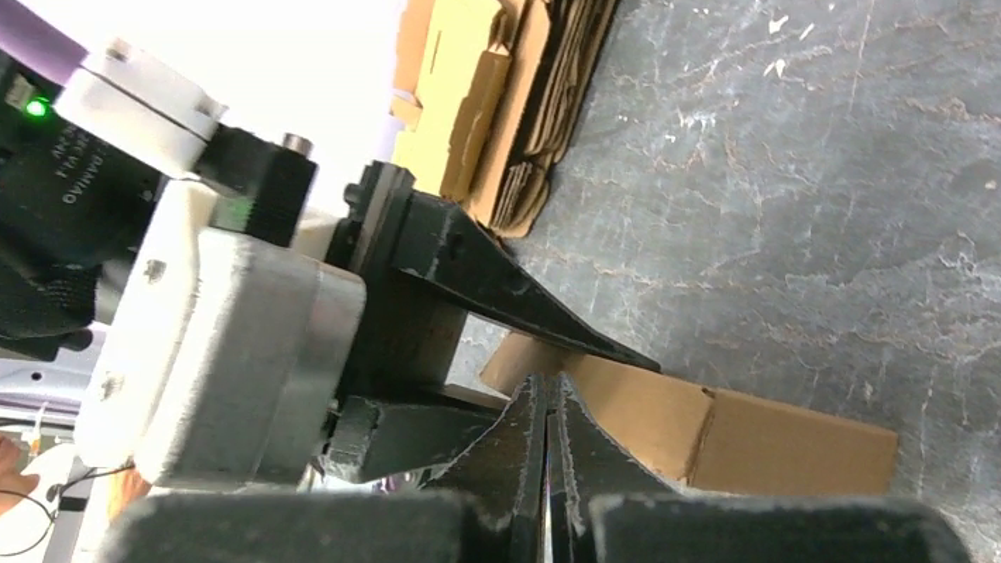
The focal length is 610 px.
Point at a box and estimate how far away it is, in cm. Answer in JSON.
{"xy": [733, 442], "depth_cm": 15.7}
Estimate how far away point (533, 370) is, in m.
0.23
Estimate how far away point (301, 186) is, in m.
0.11
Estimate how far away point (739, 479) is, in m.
0.16
